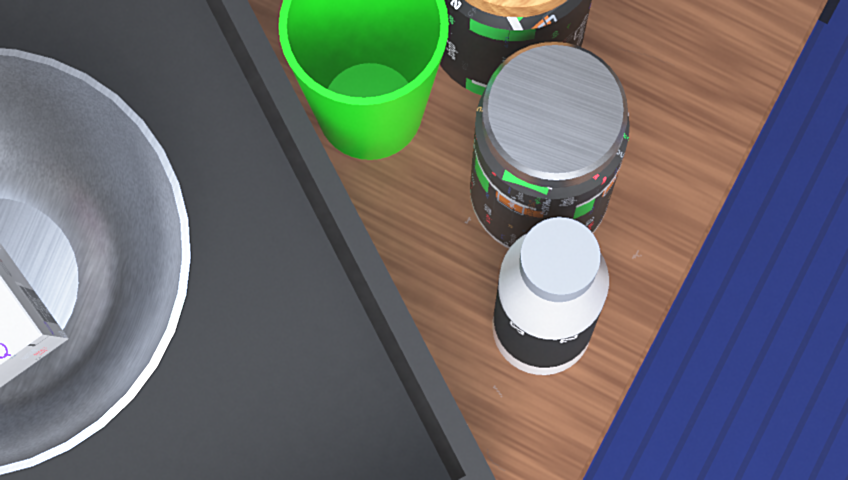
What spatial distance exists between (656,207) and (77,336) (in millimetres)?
259

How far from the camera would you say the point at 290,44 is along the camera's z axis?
80.9 cm

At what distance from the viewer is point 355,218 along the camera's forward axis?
813 millimetres

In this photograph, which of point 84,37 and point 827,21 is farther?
point 827,21

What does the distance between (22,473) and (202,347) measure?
0.093m

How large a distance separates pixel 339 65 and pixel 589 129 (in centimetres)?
15.7

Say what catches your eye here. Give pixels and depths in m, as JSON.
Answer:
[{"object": "cup", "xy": [365, 67], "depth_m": 0.905}, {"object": "bottle", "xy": [549, 296], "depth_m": 0.764}]

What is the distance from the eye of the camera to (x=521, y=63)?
2.590ft

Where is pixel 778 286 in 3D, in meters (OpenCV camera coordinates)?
(0.283, 0.037, 1.616)

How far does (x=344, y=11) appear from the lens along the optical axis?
0.855 m

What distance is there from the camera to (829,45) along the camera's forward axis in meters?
1.669

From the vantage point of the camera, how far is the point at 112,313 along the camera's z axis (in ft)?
2.841

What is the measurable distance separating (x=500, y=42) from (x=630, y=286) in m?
0.128

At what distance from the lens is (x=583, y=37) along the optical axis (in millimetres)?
897

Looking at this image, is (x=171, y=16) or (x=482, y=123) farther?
(x=171, y=16)

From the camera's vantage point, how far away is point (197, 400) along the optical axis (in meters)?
0.866

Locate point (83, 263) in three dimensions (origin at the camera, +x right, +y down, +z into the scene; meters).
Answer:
(-0.148, 0.010, 0.877)

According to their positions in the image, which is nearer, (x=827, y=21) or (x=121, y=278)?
(x=121, y=278)
